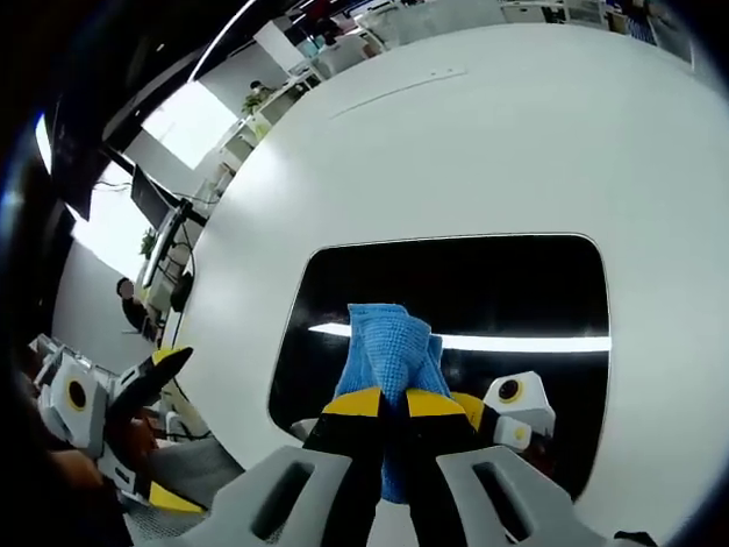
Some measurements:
Prompt: How far away from the viewer does the cloth near (387,343) sit (millimetres)?
Response: 105 mm

Prompt: Judging from the image, how far is the cloth near (387,343) from the spot at (398,121) (millimetres)?
Response: 290 mm

Prompt: How much further away from here is the spot at (440,125) than the spot at (519,402) (millimetres)?
Response: 139 mm

Prompt: Which is closest to the camera between the spot at (280,156) and the spot at (519,447)?
Response: the spot at (519,447)

Prompt: What's the depth of the spot at (273,390) in this frame (millimetres)?
Response: 179 mm

Prompt: How far back from the lens is the spot at (230,172) (millimetres)?
Response: 3771 mm

Prompt: Is the separation between the spot at (398,121) and the camera under 700 mm? (yes/no)
Response: yes

Prompt: The spot at (280,156) to the spot at (230,172), how far (millimetres)?
Response: 4338 mm

